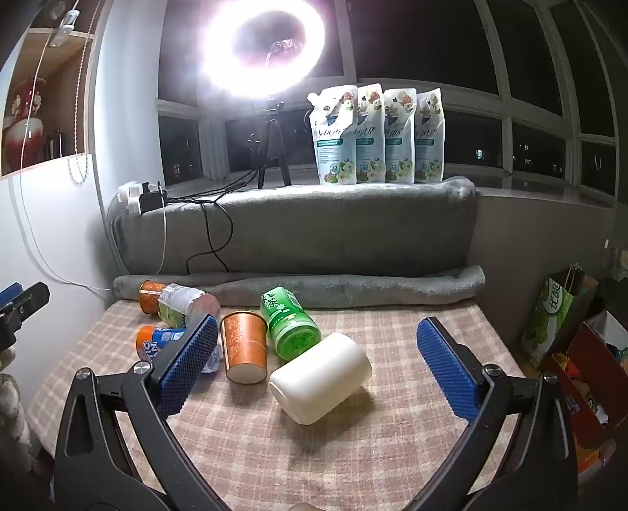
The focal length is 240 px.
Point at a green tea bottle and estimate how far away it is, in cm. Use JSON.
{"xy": [291, 328], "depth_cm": 28.8}
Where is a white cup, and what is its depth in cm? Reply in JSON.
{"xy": [322, 377], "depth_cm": 21.2}
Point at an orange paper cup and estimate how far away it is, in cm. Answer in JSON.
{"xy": [243, 350], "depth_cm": 26.3}
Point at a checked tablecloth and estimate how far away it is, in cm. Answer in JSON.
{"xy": [353, 452], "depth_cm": 17.5}
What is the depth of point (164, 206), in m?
0.451
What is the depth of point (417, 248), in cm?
41.3
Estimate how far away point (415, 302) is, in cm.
38.3
